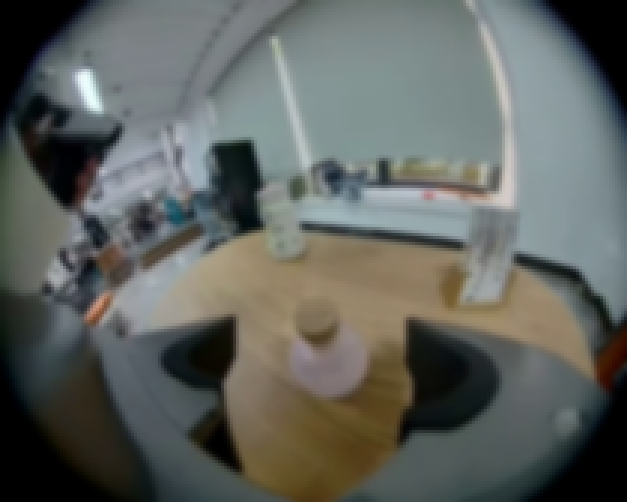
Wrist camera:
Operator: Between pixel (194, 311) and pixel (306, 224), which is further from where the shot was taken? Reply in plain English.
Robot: Pixel (306, 224) is farther.
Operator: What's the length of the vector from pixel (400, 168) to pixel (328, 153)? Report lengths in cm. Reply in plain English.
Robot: Somewhere around 67.4 cm.
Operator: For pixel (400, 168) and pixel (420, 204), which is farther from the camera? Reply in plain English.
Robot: Pixel (400, 168) is farther.
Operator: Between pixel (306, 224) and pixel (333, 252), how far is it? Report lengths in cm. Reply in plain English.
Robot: I'd say 130.4 cm.
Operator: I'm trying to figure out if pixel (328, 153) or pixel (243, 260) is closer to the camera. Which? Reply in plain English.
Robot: Pixel (243, 260) is nearer.
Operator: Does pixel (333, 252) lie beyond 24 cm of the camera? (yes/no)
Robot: yes
